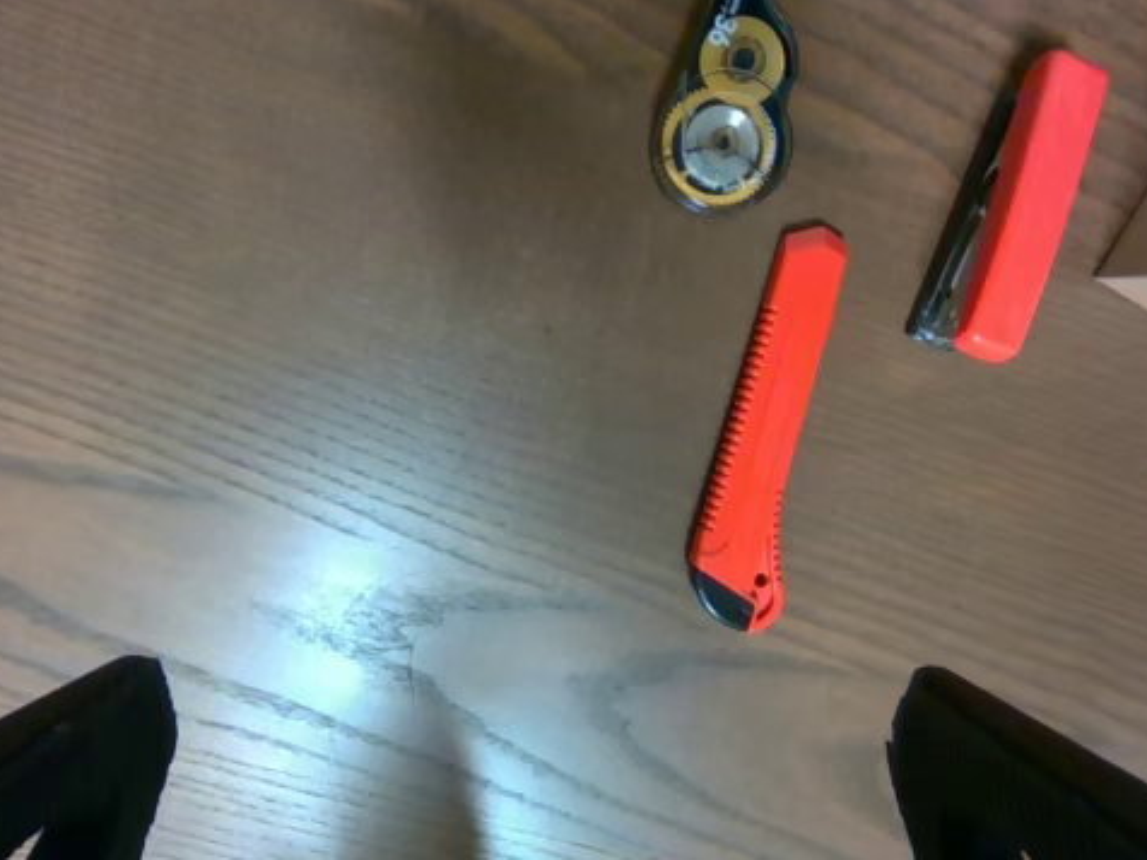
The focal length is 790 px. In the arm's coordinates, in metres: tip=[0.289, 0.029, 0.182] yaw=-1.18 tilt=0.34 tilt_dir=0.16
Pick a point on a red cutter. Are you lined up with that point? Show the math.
Red cutter: at (733, 550)
Going straight down, the gripper lands at: (481, 453)
Error right in the picture ≈ 0.090 m
Error up in the picture ≈ -0.033 m
Picture right, in the arm's axes = (cos(yaw), sin(yaw)) = (cos(-1.18), sin(-1.18)) = (0.381, -0.925)
Picture up, in the arm's axes = (-sin(yaw), cos(yaw)) = (0.925, 0.381)
Move = error right × picture right + error up × picture up = 0.090 × (0.381, -0.925) + (-0.033) × (0.925, 0.381) = (0.004, -0.096) m
New position = tip + move = (0.289, 0.029) + (0.004, -0.096) = (0.293, -0.067) m
Length of the move = √(0.004² + (-0.096)²) = 0.096 m
Lined up (within 0.02 m)? 0.096 ≥ 0.02, so no
